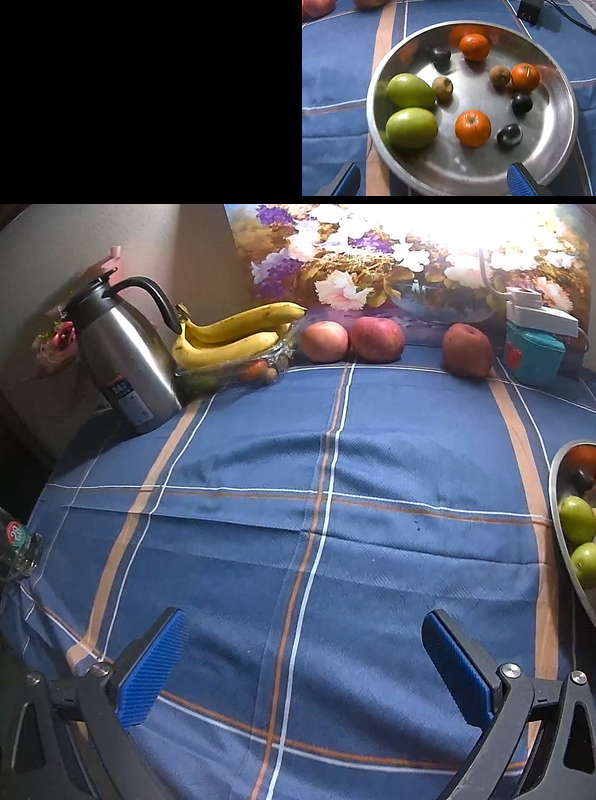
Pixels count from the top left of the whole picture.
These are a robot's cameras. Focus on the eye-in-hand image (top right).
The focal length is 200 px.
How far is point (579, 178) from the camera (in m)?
0.173
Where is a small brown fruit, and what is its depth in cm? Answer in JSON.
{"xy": [499, 76], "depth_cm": 22.4}
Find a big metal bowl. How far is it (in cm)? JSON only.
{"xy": [560, 95], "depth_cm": 20.4}
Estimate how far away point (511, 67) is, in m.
0.251
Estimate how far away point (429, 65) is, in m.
0.263
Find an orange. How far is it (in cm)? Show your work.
Pixel: (473, 127)
Opposite edges: (464, 111), (481, 145)
Apparent span = sqrt((481 - 464)^2 + (145 - 111)^2) = 38 px
Real span: about 3.7 cm
Depth = focal length * real span / apparent span = 200 * 3.7 / 38 = 19.5 cm
